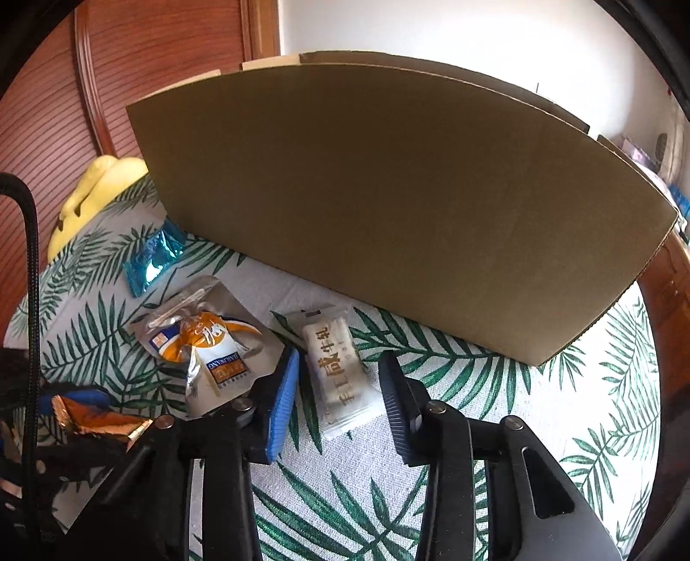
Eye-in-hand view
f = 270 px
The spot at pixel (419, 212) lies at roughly 89mm from the camera.
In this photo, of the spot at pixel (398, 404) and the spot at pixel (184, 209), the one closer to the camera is the spot at pixel (398, 404).
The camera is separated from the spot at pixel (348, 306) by 151mm.
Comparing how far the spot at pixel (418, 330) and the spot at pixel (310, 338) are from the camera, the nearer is the spot at pixel (310, 338).
